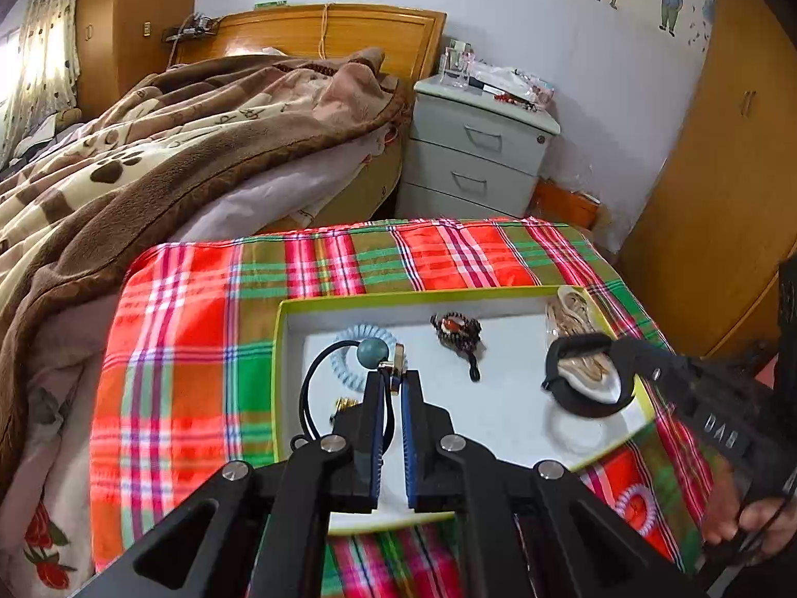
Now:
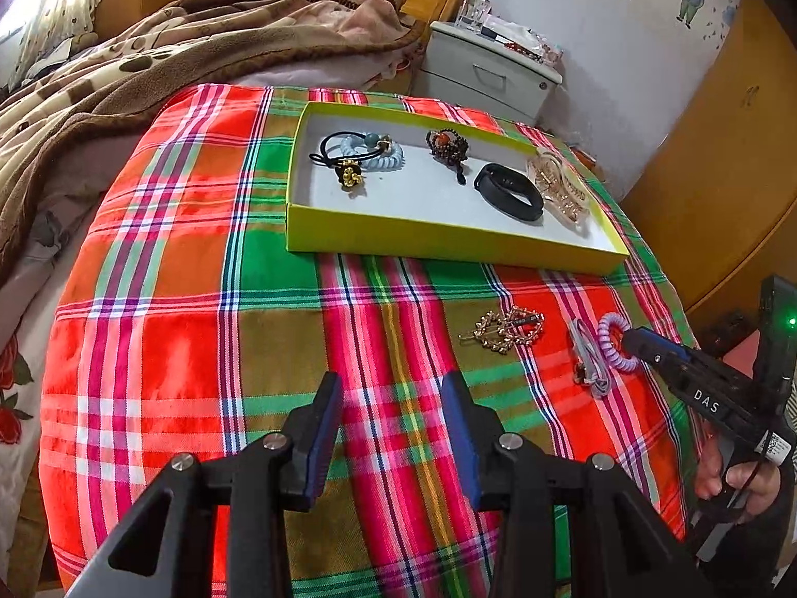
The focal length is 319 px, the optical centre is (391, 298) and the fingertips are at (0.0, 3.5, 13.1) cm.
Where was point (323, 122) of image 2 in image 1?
[305, 321]
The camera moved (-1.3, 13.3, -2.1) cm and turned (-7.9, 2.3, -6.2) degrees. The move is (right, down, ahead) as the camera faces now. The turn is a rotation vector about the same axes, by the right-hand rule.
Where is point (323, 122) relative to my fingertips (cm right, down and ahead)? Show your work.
Same point in image 1: (305, 321)
Lens distortion: too large to triangulate
Estimated depth: about 24.6 cm
Right of the camera: about -6.0 cm
Down from the camera: about -15.5 cm
Offset = (right, down, depth) - fingertips = (-6.0, -15.5, 24.6) - (0.0, 3.5, 13.1) = (-6.0, -19.0, 11.5) cm
Between the fingers? no
